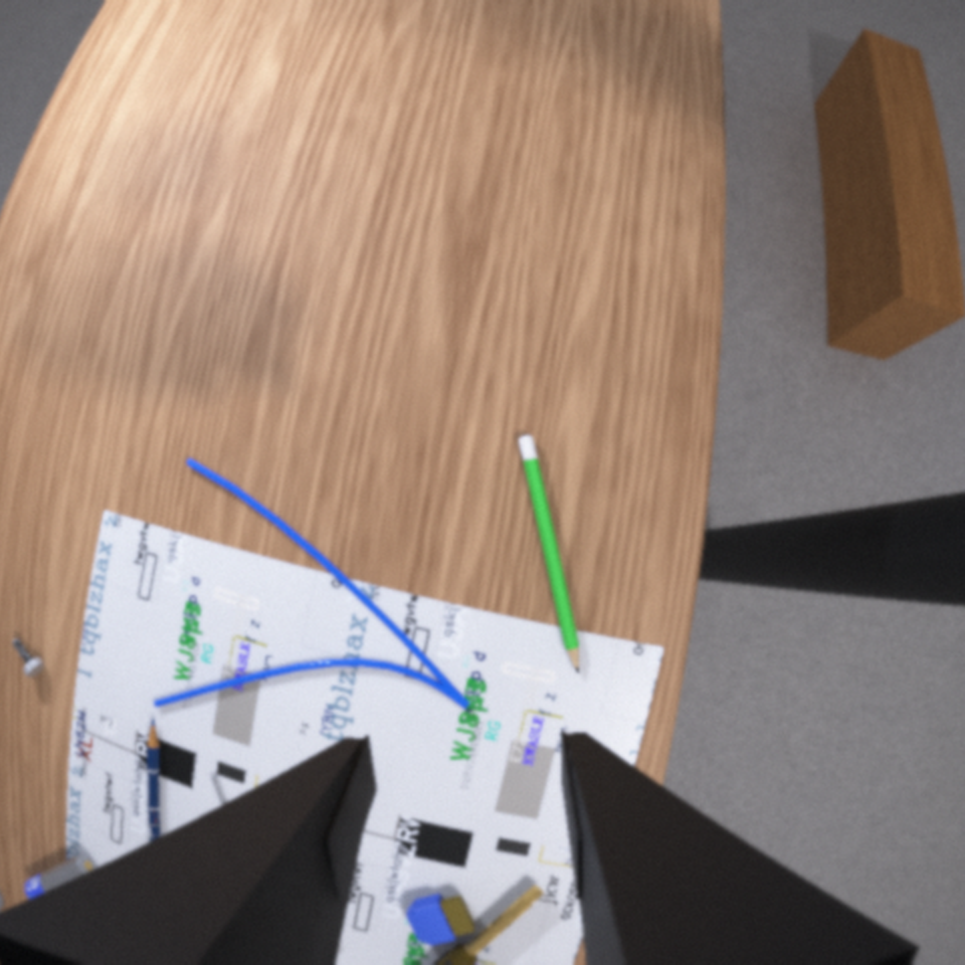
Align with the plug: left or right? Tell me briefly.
Left, I think.
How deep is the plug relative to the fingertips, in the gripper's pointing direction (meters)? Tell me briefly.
About 0.161 m along the axis.
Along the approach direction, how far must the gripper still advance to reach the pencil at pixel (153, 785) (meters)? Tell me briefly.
Roughly 0.181 m ahead of the tips.
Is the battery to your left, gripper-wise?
Yes.
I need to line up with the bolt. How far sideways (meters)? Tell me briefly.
0.279 m to the left or so.
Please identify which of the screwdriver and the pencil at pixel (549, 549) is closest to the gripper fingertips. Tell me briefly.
the pencil
